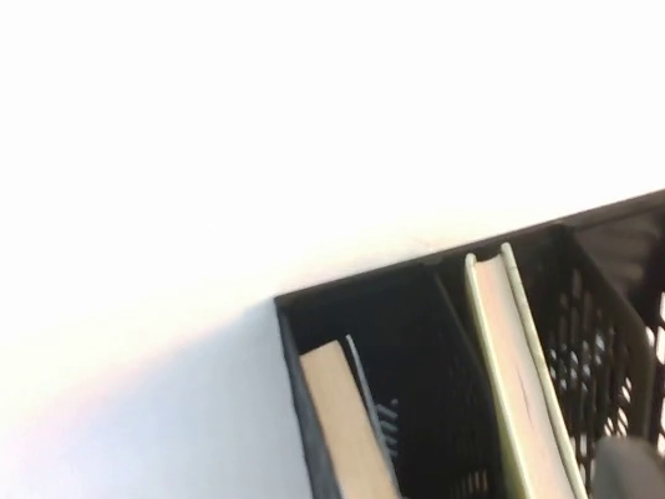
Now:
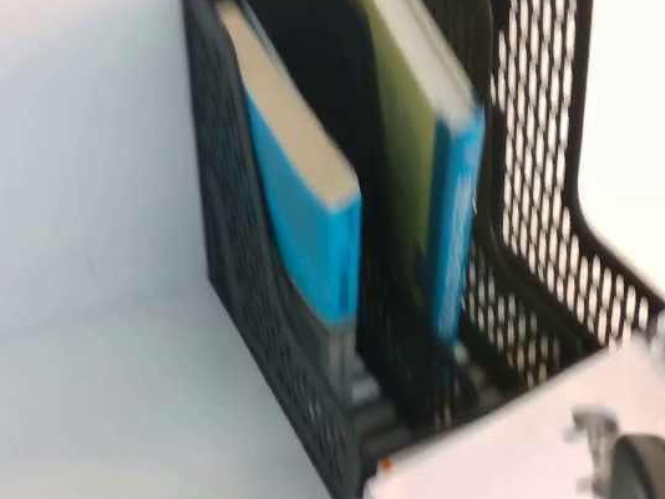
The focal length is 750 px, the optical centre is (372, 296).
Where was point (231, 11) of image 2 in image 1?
[328, 361]
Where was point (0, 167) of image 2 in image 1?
[97, 455]
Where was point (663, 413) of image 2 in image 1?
out of view
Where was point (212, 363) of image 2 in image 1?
out of view
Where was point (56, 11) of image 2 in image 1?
[153, 336]
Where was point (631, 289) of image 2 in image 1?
out of view
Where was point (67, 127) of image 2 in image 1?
[165, 418]
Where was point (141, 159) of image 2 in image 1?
[242, 431]
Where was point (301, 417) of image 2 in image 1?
out of view
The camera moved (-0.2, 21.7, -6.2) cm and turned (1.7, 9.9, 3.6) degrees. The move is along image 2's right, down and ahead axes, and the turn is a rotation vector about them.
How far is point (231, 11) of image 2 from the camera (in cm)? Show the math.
Same point in image 1: (328, 361)
Lens distortion: small
Corrected for the turn = (328, 361) rotated by (-1.7, -9.9, -3.6) degrees = (200, 392)
Disparity in y = 392 - 11 = 381 px
Pixels from centre = 392 - 296 = 96 px
Depth = (focal length * move down - pixels from centre * move ahead) / disparity = (750 * 21.7 - 96 * (-6.2)) / 381 = (16275 - (-595.2)) / 381 = 16870.2 / 381 = 44.3 cm
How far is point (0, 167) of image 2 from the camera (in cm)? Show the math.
Same point in image 1: (97, 455)
Lens distortion: small
Corrected for the turn = (97, 455) rotated by (-1.7, -9.9, -3.6) degrees = (-52, 516)
Disparity in y = 516 - 167 = 349 px
Pixels from centre = 516 - 296 = 220 px
Depth = (focal length * move down - pixels from centre * move ahead) / disparity = (750 * 21.7 - 220 * (-6.2)) / 349 = (16275 - (-1364)) / 349 = 17639 / 349 = 50.5 cm
